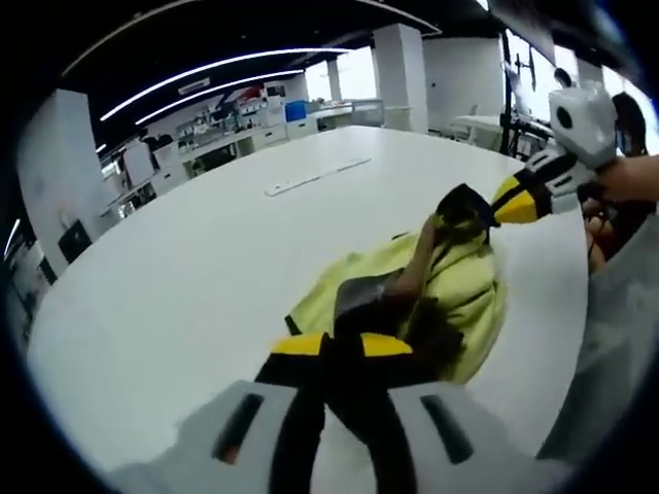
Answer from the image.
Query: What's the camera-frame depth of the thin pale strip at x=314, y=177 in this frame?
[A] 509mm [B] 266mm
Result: [A] 509mm
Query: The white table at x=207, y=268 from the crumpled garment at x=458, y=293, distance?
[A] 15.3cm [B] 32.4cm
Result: [B] 32.4cm
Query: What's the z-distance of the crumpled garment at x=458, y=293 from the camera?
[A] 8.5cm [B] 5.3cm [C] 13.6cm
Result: [C] 13.6cm
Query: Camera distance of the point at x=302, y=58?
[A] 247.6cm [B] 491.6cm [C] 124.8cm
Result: [B] 491.6cm
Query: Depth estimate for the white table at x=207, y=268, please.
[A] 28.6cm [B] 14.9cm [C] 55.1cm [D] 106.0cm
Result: [A] 28.6cm
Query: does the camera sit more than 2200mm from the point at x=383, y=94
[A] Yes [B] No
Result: [A] Yes
